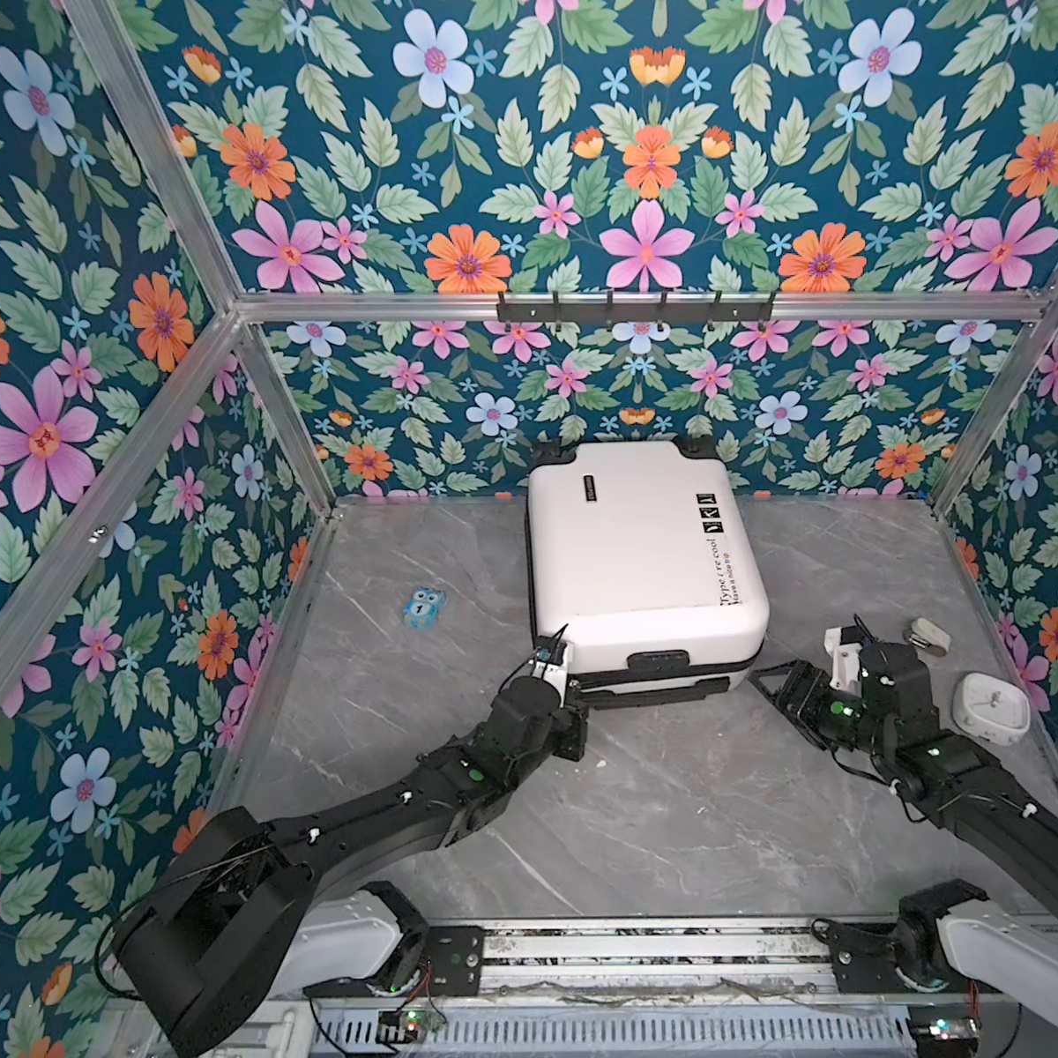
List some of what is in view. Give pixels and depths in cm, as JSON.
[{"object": "small teal owl toy", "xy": [423, 607], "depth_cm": 104.9}, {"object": "aluminium mounting rail", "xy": [518, 958], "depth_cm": 76.5}, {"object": "black hook rack", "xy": [555, 311], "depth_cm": 92.9}]
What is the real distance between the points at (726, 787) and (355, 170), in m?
0.94
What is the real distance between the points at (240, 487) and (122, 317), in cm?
30.8
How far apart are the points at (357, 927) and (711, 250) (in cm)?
90.8
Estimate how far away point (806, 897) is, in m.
0.80
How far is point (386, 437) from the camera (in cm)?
115.1
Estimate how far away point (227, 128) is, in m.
0.78
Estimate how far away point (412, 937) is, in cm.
65.6
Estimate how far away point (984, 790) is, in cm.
56.7
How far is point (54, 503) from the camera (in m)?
0.67
